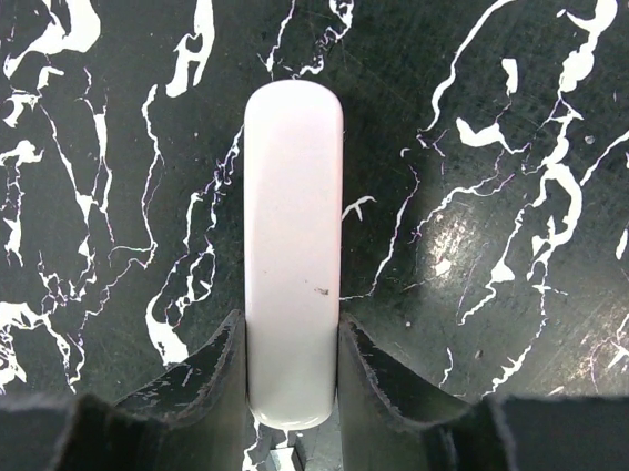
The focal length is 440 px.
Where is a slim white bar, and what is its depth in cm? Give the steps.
Position in the image: (292, 116)
Opposite edges: (293, 80), (293, 429)
Size in pixels = 429 − 80 = 349 px
Actual size ≈ 10.3 cm
Depth = focal length × actual size / size in pixels = 440 × 10.3 / 349 = 13.0 cm
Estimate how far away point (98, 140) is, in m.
0.18
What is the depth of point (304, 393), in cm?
13.2
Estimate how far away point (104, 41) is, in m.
0.17
